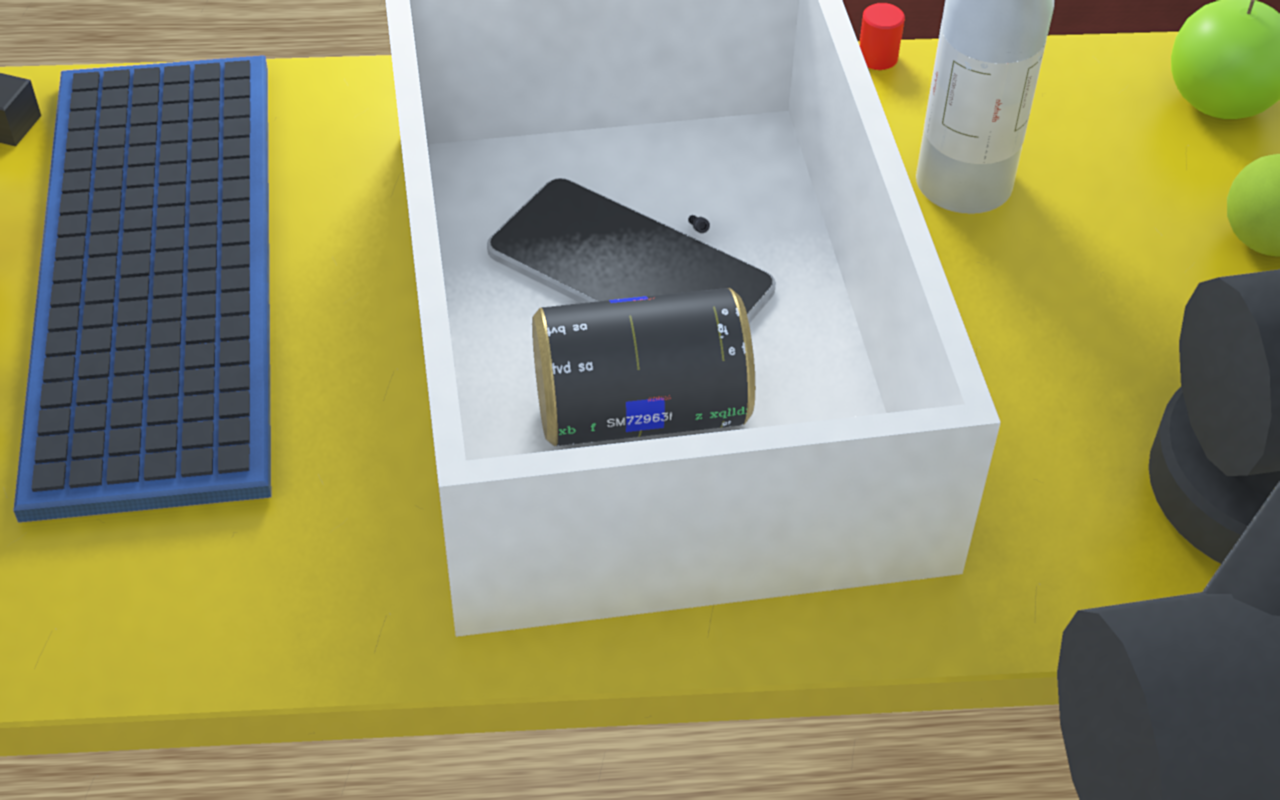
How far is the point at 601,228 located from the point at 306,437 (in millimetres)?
221

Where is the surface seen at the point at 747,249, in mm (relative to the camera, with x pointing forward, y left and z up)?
(1087, -64, 90)

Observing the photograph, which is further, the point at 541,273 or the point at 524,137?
the point at 524,137

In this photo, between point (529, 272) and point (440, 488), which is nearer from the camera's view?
point (440, 488)

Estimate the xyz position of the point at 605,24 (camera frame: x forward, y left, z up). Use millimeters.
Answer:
(1097, 21, 225)

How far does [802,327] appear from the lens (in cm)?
104.6

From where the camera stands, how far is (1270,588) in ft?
2.206

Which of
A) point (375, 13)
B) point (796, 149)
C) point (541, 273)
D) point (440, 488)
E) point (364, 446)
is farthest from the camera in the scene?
point (375, 13)

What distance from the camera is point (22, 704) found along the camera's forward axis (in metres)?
0.879

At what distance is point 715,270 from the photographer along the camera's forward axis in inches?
41.87

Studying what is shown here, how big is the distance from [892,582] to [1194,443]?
0.576ft

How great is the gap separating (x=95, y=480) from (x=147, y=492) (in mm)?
28

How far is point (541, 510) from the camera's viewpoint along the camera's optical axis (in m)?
0.842

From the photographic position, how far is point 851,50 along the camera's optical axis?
1026 millimetres

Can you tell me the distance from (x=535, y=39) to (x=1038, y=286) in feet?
1.093

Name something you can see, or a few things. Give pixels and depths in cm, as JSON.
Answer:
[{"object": "keyboard", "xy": [152, 294], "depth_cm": 104.1}, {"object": "cylinder", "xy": [881, 36], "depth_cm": 118.1}]

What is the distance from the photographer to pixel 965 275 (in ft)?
3.541

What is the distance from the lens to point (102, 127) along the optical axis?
3.714ft
